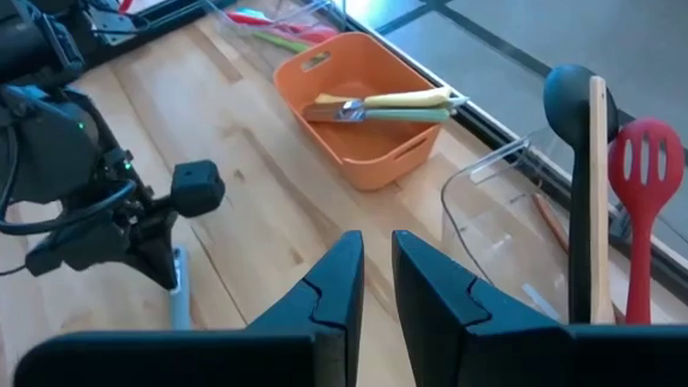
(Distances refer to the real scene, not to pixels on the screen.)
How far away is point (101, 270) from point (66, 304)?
0.157 ft

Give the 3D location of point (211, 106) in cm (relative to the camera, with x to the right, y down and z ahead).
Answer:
(-20.0, -13.1, 58.5)

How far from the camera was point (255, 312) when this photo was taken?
412 mm

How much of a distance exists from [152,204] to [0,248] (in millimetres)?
277

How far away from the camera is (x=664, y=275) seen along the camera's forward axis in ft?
1.26

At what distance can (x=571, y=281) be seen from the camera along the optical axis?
360 mm

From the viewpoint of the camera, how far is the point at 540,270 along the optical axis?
0.41 m

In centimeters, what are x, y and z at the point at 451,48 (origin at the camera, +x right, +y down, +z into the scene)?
(54.1, -72.9, 193.3)

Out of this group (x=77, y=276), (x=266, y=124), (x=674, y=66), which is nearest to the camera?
(x=77, y=276)

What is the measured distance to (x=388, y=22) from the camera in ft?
6.88

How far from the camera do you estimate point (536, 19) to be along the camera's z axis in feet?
6.53

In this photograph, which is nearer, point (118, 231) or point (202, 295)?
point (118, 231)

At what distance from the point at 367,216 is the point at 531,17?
6.730ft

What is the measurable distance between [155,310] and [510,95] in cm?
169.9

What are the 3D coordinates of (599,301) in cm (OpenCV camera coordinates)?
(21.5, 9.1, 32.4)

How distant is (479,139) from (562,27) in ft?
6.14

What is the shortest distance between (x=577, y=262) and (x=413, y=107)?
233mm

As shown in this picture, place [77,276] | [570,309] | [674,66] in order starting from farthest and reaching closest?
[674,66] → [77,276] → [570,309]

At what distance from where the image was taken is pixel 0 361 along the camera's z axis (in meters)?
0.41

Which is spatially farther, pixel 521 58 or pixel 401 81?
pixel 521 58

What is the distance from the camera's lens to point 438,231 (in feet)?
1.45

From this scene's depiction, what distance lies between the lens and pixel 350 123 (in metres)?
0.54
